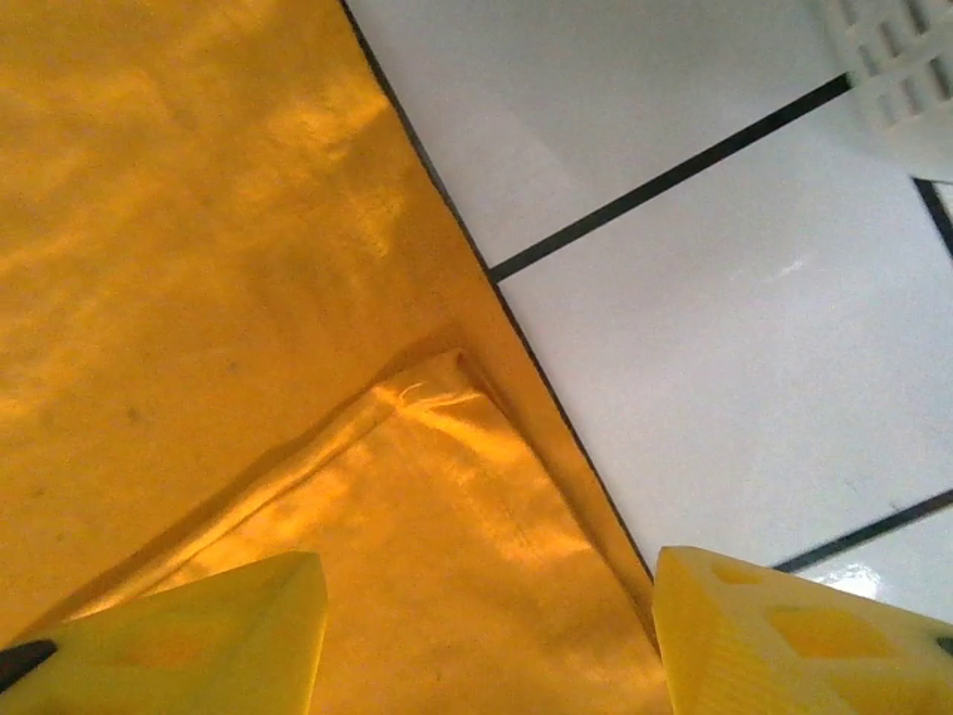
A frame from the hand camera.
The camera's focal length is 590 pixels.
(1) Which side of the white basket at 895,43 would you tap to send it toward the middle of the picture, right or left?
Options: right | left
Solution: right
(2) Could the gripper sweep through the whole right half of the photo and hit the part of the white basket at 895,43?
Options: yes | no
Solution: yes
